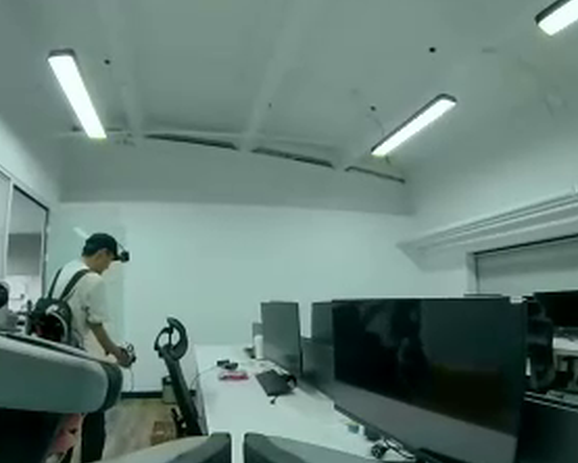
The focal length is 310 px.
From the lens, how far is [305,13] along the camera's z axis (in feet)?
7.666

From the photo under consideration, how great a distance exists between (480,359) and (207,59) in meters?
3.378

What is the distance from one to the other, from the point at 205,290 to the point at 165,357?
2.489 meters

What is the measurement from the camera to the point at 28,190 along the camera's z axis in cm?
262.1

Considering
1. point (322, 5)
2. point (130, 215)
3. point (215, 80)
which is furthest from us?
point (130, 215)

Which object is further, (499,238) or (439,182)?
(439,182)

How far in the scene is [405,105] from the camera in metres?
3.727

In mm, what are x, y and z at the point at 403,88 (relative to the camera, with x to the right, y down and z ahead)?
(1298, -1606, 3445)

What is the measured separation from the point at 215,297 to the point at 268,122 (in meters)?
2.386

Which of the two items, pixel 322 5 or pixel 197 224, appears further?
pixel 197 224

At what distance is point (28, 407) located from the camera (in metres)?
0.100

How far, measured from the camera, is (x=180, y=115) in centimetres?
385.5

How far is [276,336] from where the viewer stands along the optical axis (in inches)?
69.09

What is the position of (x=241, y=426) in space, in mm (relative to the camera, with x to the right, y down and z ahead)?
(-161, 717, 1012)

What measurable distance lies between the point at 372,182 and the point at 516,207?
2331 millimetres

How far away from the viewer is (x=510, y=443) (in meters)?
0.419

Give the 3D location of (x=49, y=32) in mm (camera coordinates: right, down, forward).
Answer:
(-2157, -2005, 2281)

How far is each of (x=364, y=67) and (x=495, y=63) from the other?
1.317 meters

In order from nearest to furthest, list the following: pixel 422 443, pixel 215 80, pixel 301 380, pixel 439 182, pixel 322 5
pixel 422 443
pixel 301 380
pixel 322 5
pixel 215 80
pixel 439 182

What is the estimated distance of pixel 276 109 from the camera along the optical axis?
3891 millimetres

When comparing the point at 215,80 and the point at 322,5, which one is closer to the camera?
the point at 322,5

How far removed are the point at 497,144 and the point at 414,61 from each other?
4.985 feet

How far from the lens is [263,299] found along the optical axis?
12.830 ft
